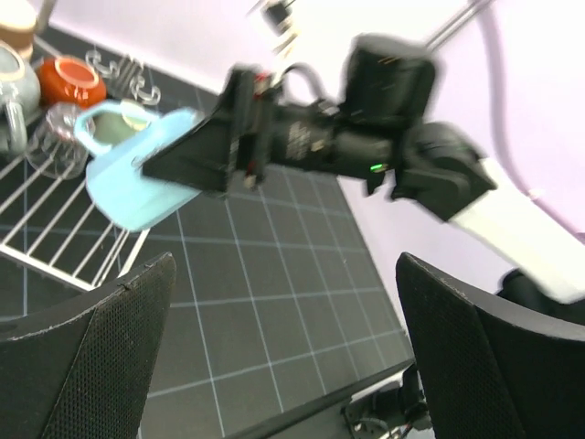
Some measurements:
1. How far does the hand have to reach forward to get level with the dish rack near 114,247? (Unit: centimetres) A rough figure will do.
about 20cm
2. Along the approach axis only, how far from the fingertips to the light blue cup near 132,200? (Unit: centimetres) A rough figure will do.
about 13cm
3. How far do I shift left or right to line up with the light blue cup near 132,200? (Unit: centimetres) A rough figure will do.
left by 14cm
